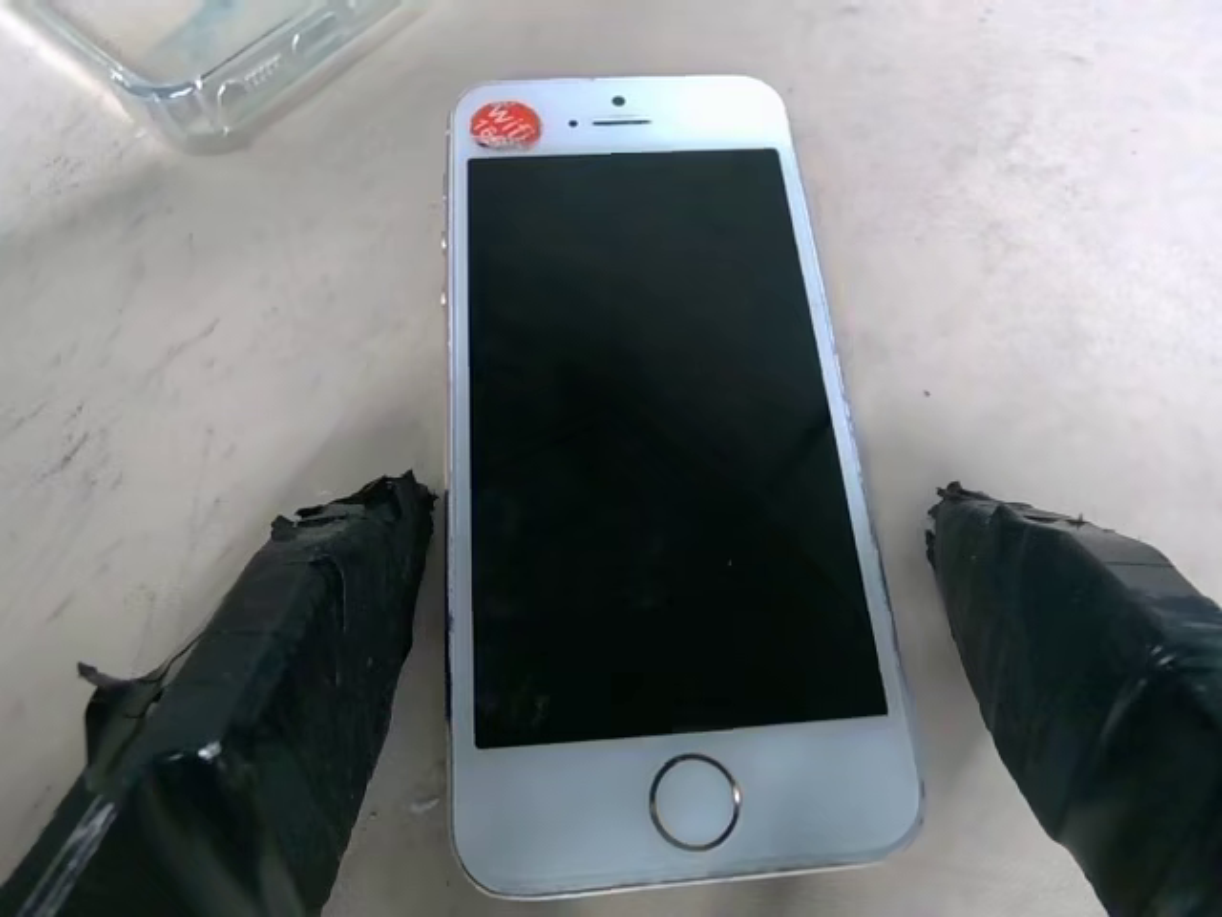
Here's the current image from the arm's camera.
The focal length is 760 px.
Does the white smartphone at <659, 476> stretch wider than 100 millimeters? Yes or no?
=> no
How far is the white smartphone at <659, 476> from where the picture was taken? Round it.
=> Roughly 0.10 meters.
